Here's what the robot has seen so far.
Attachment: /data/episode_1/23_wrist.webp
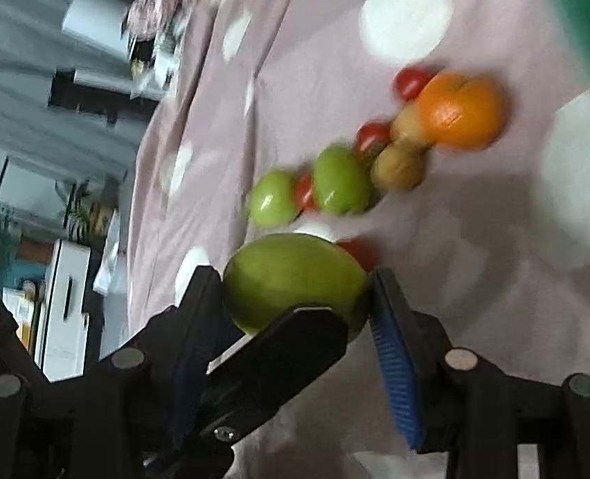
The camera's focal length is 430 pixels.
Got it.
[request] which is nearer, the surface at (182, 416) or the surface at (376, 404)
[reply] the surface at (182, 416)
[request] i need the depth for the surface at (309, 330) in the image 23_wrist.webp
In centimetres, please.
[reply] 9.8 cm
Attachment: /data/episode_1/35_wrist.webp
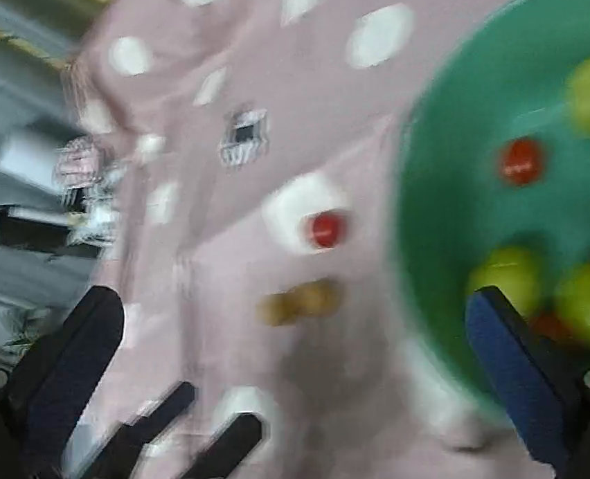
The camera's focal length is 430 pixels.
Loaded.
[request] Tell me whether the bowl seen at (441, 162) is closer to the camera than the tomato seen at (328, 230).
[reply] yes
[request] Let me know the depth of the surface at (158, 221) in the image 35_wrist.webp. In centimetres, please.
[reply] 57.9 cm
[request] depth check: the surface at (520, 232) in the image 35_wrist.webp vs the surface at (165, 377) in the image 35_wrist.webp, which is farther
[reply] the surface at (165, 377) in the image 35_wrist.webp
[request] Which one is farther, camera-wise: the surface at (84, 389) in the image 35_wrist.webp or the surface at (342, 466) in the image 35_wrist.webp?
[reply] the surface at (342, 466) in the image 35_wrist.webp
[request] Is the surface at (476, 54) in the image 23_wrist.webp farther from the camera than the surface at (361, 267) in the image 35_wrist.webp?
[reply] no
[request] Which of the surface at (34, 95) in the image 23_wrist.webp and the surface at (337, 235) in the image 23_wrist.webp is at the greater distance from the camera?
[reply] the surface at (34, 95) in the image 23_wrist.webp
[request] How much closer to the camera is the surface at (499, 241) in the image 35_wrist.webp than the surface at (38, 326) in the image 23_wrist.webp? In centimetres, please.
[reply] 164.5 cm
